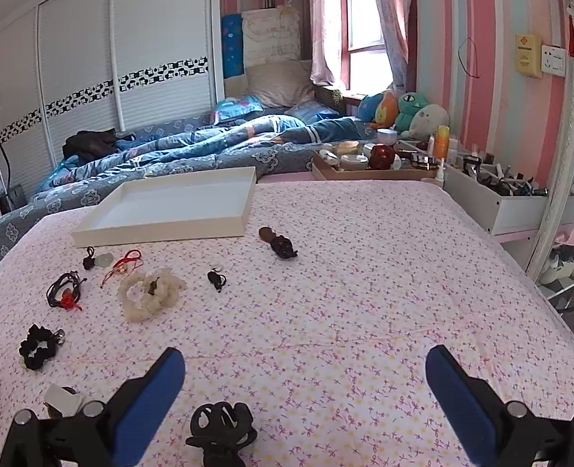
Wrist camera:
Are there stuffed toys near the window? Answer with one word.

Yes

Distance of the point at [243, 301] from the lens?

31.7cm

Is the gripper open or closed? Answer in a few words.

It is open.

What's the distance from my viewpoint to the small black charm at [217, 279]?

34.4cm

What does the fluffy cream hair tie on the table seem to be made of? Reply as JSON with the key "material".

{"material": "fabric"}

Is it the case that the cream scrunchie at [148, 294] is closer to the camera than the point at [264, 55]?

yes

